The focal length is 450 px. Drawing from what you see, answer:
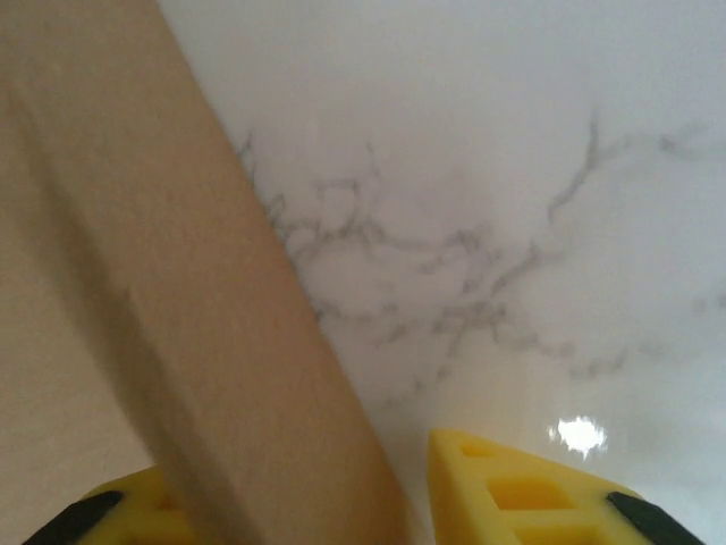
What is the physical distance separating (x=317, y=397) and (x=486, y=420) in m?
0.036

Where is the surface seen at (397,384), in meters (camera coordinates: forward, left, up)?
(0.094, -0.007, -0.023)

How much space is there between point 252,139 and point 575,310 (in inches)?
2.83

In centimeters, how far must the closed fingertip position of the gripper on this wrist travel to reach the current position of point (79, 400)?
6.9

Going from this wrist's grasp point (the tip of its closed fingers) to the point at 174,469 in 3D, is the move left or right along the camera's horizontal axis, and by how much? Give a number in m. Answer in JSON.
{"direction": "left", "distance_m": 0.029}

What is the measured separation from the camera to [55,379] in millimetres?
105

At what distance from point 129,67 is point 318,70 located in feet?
0.107

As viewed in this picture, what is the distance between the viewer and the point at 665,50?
77 millimetres

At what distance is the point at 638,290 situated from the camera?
0.277 feet

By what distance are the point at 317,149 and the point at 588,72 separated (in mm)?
51

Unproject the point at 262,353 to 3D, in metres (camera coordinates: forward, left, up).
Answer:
(0.078, 0.018, -0.014)

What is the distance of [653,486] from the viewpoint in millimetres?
91

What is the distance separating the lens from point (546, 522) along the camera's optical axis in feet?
0.187

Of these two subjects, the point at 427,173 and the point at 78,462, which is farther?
the point at 78,462

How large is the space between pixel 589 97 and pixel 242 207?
2.63 inches

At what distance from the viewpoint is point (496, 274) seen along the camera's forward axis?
0.087m

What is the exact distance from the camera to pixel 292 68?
0.279ft

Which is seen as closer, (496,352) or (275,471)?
(275,471)

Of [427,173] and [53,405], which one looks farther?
[53,405]

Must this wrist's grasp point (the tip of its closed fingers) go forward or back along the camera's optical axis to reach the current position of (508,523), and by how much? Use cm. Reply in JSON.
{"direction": "back", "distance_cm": 3.6}

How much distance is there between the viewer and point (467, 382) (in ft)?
0.302

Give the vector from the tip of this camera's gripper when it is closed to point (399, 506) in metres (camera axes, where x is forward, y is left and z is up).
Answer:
(0.002, -0.007, -0.013)

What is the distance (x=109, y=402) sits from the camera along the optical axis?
0.104 metres

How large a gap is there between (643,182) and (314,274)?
0.211 ft

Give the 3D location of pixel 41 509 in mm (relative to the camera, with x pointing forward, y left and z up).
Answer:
(112, 81, -59)
